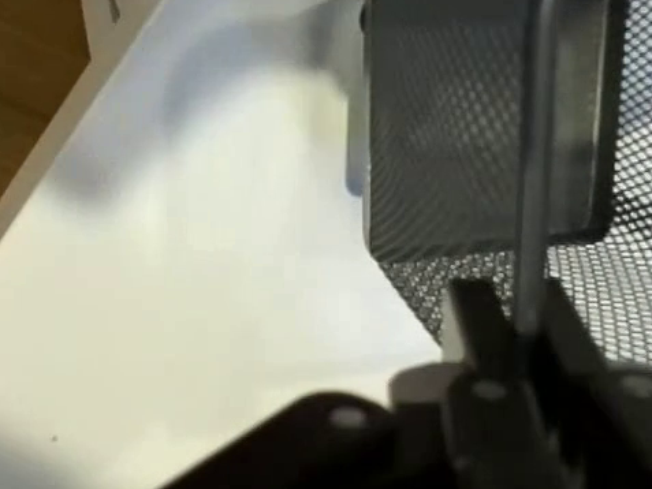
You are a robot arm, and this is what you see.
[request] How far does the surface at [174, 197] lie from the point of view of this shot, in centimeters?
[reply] approximately 27cm
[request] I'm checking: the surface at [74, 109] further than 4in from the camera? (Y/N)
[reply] Y
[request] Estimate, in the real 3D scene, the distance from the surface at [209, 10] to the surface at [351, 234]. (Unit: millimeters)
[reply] approximately 76mm
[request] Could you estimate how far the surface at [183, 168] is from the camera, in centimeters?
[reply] approximately 27cm
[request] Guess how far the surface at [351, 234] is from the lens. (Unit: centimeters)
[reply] approximately 29cm
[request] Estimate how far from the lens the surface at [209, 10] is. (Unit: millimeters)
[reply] approximately 249mm
